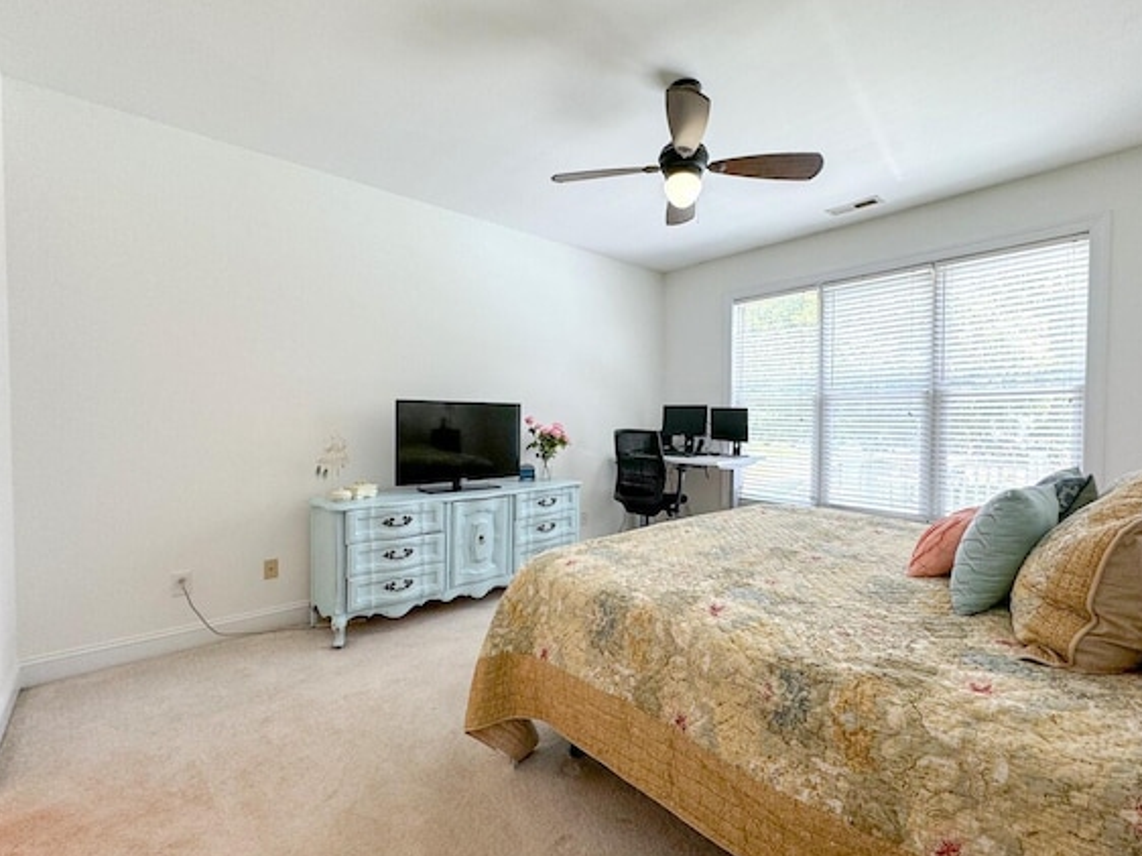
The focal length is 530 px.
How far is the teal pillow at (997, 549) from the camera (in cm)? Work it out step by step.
Endpoints: (1046, 484), (957, 613)
Physical span ≈ 40.8 cm
Apparent span = √((1046 − 957)² + (613 − 484)²) = 157 px
Distance from the camera = focal length × physical span / apparent span = 530 × 40.8 / 157 = 137.7 cm
